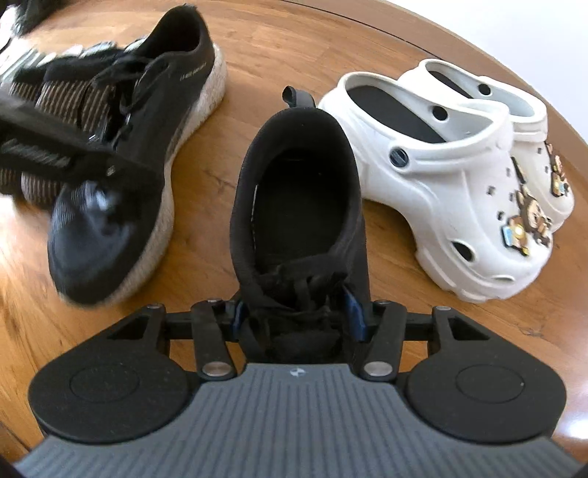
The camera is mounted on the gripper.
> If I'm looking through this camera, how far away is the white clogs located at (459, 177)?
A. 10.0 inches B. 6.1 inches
B
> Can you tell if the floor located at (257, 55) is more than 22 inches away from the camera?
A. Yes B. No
B
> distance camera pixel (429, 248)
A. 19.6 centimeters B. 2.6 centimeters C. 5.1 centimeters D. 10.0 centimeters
A
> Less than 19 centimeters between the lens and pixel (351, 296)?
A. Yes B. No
A
